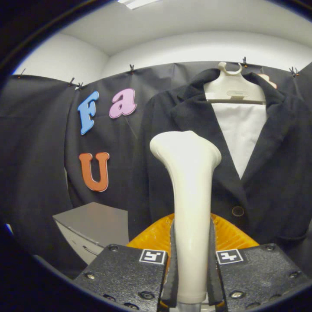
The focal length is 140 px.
Please report the distance between the lens and the white shirt at x=241, y=134. (in m) Answer in a sentence. The white shirt at x=241, y=134 appears at a camera distance of 0.207 m.
Please report the distance between the lens and the steamer at x=191, y=208. (in m) Answer in a sentence. The steamer at x=191, y=208 appears at a camera distance of 0.102 m.
Please report the distance between the lens and the grey cabinet at x=95, y=225. (in m) Answer in a sentence. The grey cabinet at x=95, y=225 appears at a camera distance of 0.458 m.
Please report the distance between the lens and the spot at pixel x=175, y=89. (in m) Answer in a sentence. The spot at pixel x=175, y=89 appears at a camera distance of 0.283 m.
Please report the distance between the lens and the spot at pixel x=128, y=219. (in m) Answer in a sentence. The spot at pixel x=128, y=219 appears at a camera distance of 0.262 m.
Please report the distance between the lens and the spot at pixel x=183, y=116. (in m) Answer in a sentence. The spot at pixel x=183, y=116 appears at a camera distance of 0.237 m.
Given the dark jacket at x=282, y=174 and the spot at pixel x=176, y=63, return the one farther from the camera. Answer in a sentence. For the dark jacket at x=282, y=174 versus the spot at pixel x=176, y=63, the deeper object is the spot at pixel x=176, y=63.
